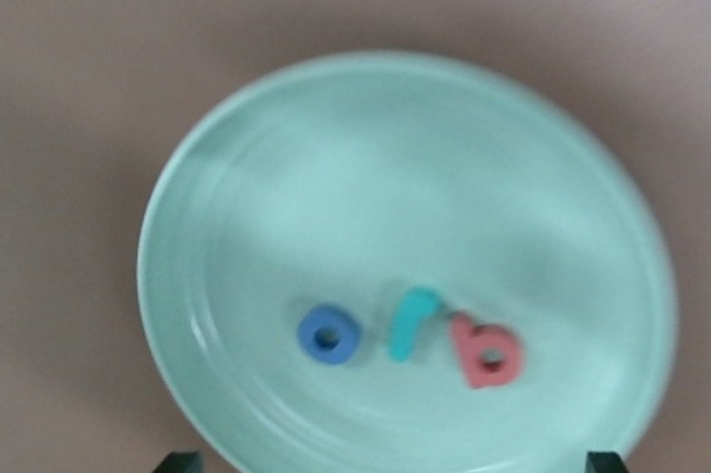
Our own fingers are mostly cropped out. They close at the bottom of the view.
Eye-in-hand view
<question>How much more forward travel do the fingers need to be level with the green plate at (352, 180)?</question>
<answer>Approx. 0.087 meters.</answer>
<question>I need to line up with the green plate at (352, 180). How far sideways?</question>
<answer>0.022 meters left, more or less.</answer>
